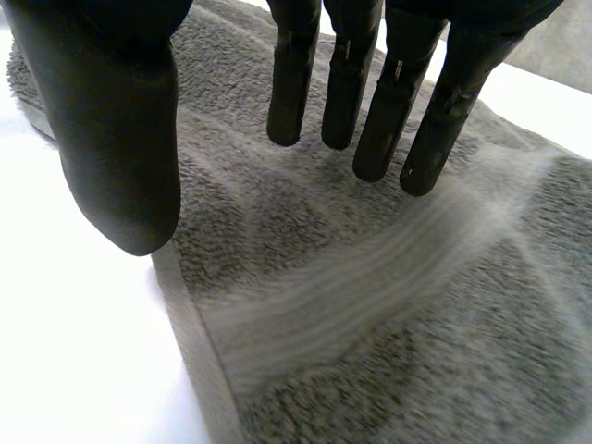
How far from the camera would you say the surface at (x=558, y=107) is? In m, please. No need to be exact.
0.52 meters
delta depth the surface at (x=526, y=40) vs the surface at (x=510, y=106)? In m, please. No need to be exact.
0.11 meters
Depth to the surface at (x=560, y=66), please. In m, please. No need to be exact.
0.59 meters
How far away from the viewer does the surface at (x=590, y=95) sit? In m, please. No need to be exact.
0.57 meters
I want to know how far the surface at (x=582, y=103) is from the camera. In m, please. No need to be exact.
0.54 meters
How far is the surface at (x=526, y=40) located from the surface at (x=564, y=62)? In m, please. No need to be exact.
0.07 meters
